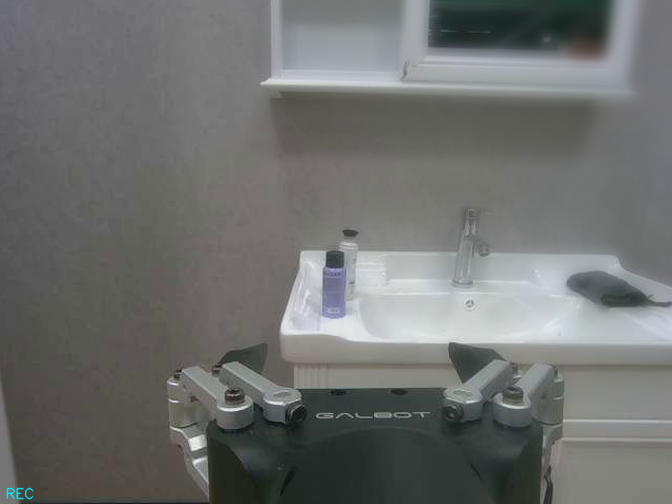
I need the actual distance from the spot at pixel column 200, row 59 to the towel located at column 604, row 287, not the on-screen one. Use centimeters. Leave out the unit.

103.3

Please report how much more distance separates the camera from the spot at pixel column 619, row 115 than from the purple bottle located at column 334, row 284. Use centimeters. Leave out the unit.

23.7

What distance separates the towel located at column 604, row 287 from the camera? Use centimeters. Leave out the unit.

87.9

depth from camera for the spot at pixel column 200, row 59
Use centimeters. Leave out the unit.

96.1

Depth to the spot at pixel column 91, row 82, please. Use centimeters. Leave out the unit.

96.7

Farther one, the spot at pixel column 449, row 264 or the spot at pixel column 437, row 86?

spot at pixel column 449, row 264

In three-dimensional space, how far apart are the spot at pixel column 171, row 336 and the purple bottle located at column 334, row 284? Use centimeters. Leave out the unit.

56.7

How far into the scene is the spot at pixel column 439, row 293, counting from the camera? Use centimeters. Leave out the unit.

95.5

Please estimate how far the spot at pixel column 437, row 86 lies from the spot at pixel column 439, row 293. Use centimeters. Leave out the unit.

45.0

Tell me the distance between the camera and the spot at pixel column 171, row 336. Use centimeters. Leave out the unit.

109.1

